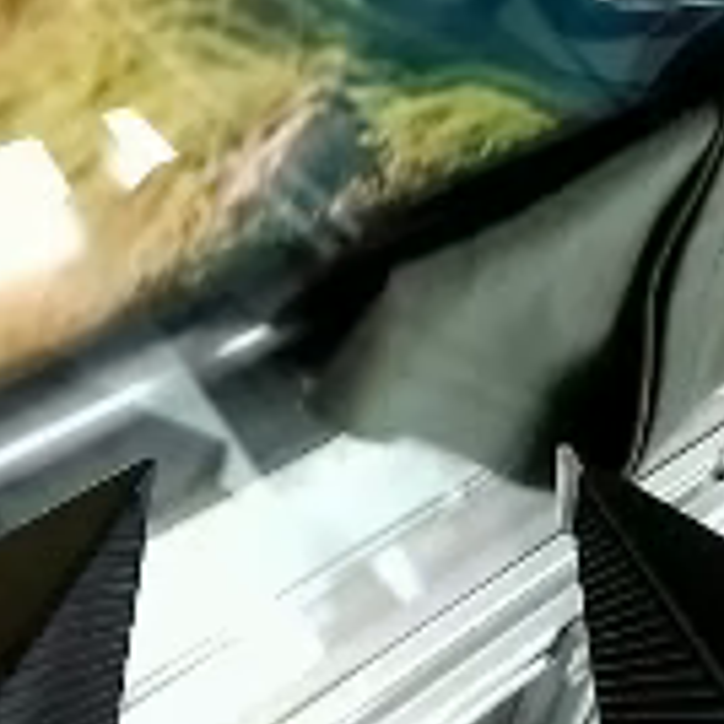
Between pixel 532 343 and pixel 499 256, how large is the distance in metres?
0.028

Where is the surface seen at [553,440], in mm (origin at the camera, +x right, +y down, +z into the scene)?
(42, 17, 284)

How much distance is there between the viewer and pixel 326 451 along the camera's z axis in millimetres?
230

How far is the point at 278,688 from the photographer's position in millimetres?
271

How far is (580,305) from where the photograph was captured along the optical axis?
0.255 metres

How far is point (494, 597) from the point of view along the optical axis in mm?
311

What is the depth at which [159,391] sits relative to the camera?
0.192 meters

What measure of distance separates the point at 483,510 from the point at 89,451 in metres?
0.118

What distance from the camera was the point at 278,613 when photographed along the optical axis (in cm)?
25.2

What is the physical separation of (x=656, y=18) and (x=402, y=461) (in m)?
0.093

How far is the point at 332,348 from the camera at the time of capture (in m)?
0.216

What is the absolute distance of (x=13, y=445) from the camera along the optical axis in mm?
178

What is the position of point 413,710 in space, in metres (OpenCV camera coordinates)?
(0.012, 0.080, 0.303)

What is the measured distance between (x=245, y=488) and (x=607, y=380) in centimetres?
9.6

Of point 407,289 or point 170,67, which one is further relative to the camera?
point 407,289

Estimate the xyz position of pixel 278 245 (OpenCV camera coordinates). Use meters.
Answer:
(-0.012, -0.017, 0.190)

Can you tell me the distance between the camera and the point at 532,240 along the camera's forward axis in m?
0.233

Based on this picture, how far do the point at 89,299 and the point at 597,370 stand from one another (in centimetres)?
13.5

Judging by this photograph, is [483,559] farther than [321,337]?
Yes

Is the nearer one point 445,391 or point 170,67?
point 170,67

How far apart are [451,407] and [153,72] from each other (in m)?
0.110
